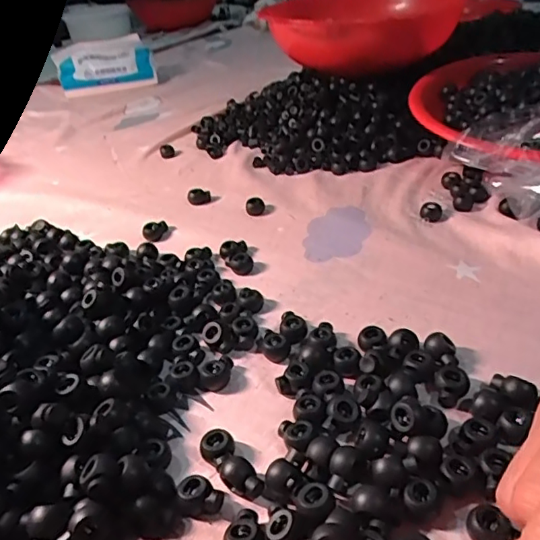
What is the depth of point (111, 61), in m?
0.880
